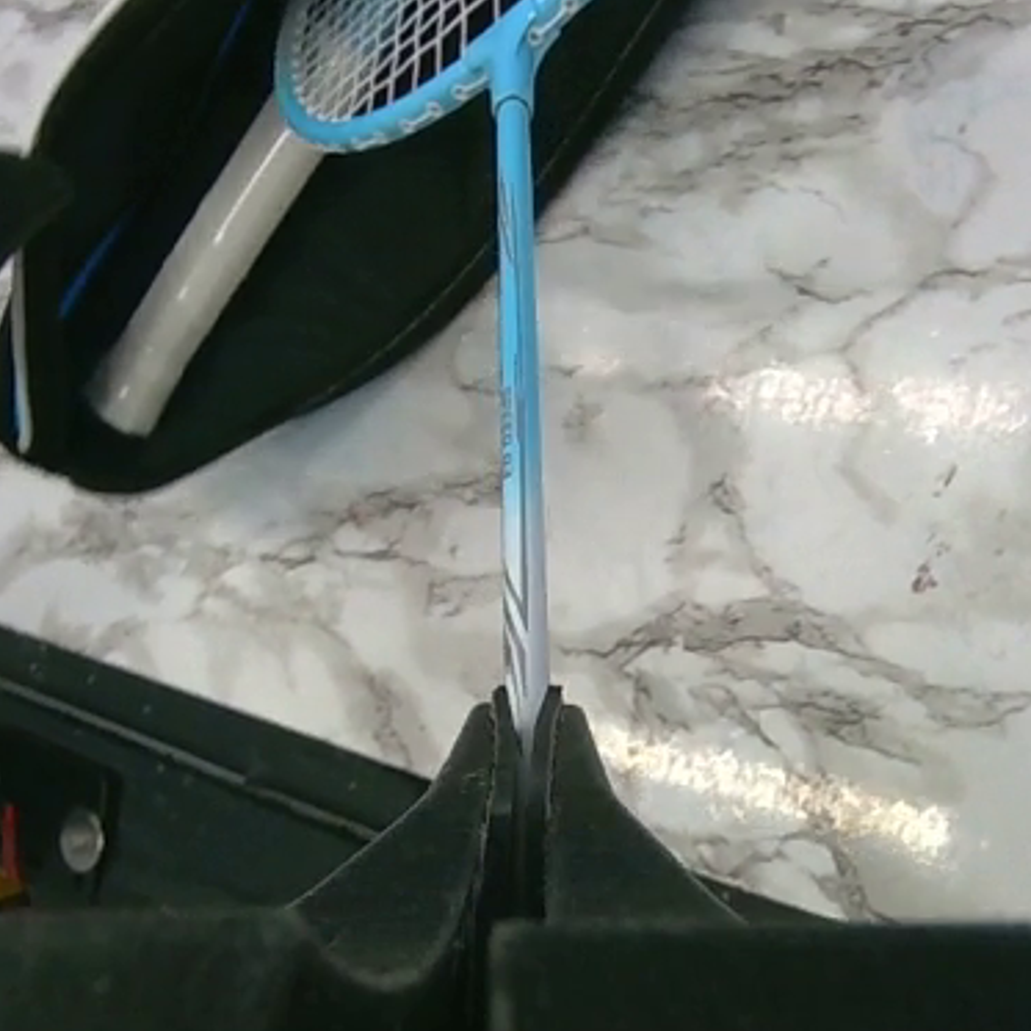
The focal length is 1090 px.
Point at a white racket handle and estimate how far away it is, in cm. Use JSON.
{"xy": [269, 169], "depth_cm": 34.5}
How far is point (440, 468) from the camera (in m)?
0.41
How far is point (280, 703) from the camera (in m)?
0.45
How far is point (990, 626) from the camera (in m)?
0.31
